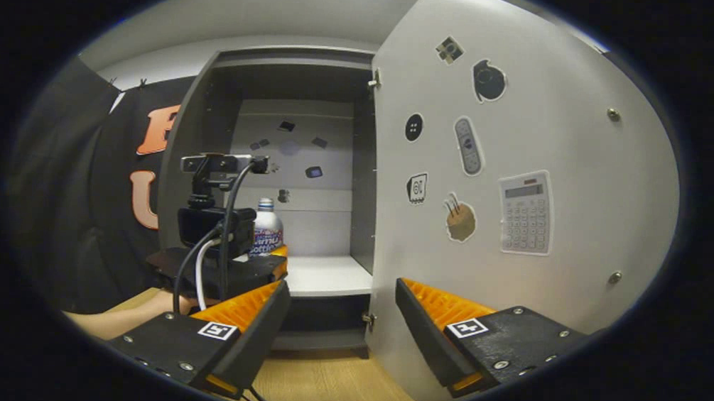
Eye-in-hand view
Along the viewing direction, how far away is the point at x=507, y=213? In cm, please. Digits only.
12.7

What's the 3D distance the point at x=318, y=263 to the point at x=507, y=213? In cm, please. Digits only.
55.2

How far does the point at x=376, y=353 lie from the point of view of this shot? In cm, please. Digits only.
36.7

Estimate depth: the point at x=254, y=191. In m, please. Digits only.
0.644

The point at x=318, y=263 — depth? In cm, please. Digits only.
60.2

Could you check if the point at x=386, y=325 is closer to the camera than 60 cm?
Yes

